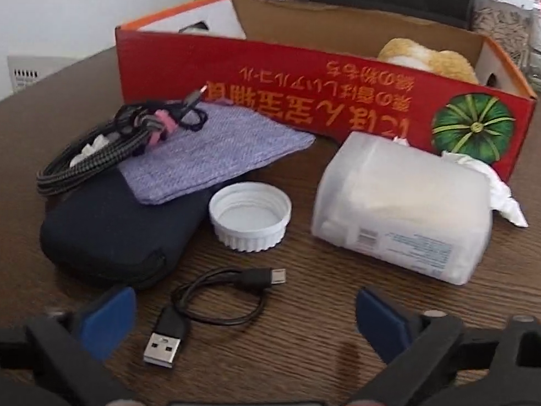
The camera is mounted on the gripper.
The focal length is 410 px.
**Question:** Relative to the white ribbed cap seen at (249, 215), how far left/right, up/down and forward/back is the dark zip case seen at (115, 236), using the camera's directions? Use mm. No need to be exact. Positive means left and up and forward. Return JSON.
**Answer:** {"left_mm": 60, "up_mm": -8, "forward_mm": -32}

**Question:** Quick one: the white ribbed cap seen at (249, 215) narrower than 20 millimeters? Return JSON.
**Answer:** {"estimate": false}

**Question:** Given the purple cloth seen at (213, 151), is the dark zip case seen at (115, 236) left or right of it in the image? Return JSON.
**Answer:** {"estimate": "left"}

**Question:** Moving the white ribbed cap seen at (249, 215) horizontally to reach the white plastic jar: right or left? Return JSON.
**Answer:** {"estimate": "right"}

